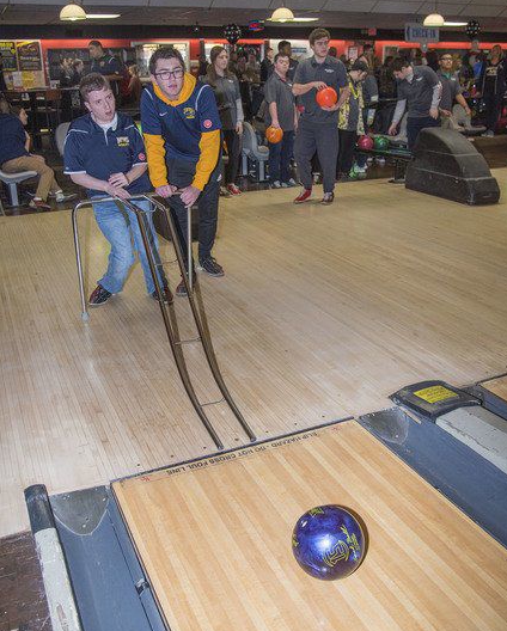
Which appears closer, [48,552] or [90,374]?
[48,552]

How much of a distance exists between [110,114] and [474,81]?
1021 cm

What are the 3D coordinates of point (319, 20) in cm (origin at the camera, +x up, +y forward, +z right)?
(648, 1386, 146)

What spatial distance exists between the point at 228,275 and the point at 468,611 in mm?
2702

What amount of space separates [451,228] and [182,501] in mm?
3644

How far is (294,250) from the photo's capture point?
4.40 metres

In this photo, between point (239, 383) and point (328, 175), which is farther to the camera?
point (328, 175)

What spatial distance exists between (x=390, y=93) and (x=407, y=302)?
7.80 metres

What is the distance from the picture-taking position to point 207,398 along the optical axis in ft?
8.26

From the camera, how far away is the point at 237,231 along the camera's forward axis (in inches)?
193

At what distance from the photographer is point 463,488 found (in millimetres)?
1966

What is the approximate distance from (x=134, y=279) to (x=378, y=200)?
283 centimetres

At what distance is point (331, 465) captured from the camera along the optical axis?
2.06 metres

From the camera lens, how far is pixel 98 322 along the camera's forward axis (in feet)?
10.7

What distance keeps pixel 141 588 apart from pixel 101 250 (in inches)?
125

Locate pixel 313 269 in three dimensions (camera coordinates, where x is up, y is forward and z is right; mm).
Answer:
(295, 4010, 387)

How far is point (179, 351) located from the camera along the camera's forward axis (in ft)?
7.97

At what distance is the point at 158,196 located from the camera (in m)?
3.03

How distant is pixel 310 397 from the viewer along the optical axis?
2.50 metres

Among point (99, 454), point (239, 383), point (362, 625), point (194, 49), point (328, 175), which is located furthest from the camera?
point (194, 49)

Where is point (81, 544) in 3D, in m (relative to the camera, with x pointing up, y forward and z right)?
(-0.66, 1.78, -0.49)

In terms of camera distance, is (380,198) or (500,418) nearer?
(500,418)

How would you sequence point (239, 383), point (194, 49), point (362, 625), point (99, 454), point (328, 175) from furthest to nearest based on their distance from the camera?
point (194, 49) → point (328, 175) → point (239, 383) → point (99, 454) → point (362, 625)
